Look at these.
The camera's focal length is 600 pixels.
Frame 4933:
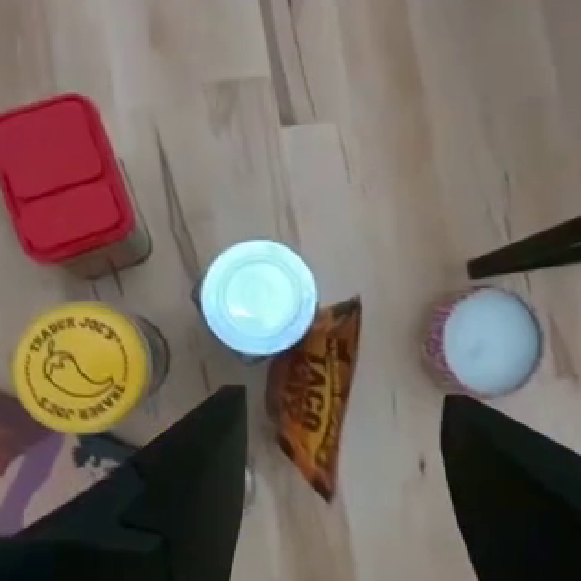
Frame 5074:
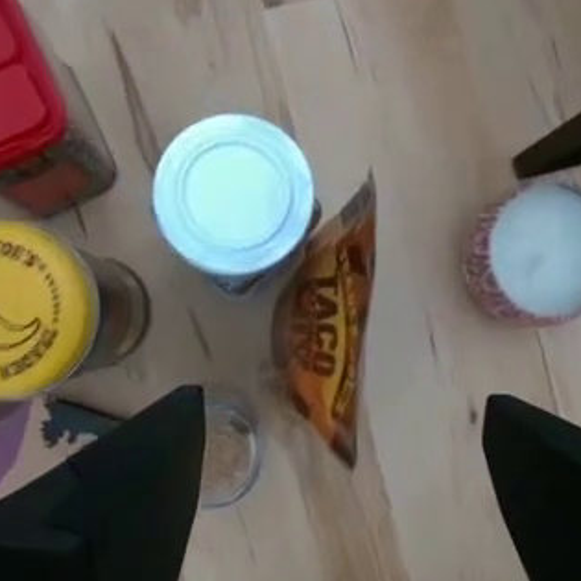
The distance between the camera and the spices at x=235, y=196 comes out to 0.164 metres.
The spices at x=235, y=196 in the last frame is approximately 0.045 metres in width.
